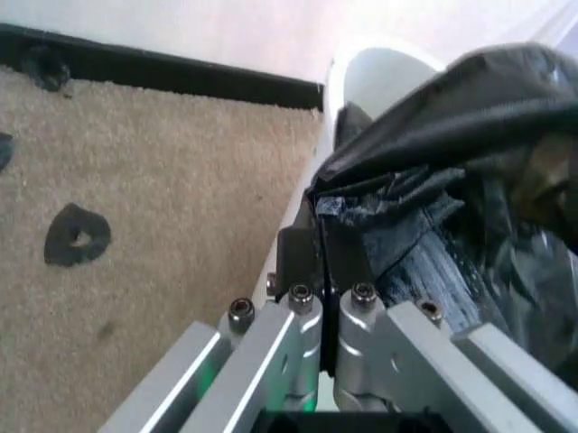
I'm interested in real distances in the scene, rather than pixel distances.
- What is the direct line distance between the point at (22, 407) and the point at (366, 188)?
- approximately 34.4 cm
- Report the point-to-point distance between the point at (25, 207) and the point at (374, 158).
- approximately 40.7 cm
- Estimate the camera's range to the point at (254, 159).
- approximately 52.6 cm
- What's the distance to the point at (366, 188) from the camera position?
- approximately 12.8 cm
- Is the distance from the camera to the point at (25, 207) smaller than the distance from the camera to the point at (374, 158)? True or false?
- false
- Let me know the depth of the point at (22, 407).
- approximately 26.9 cm
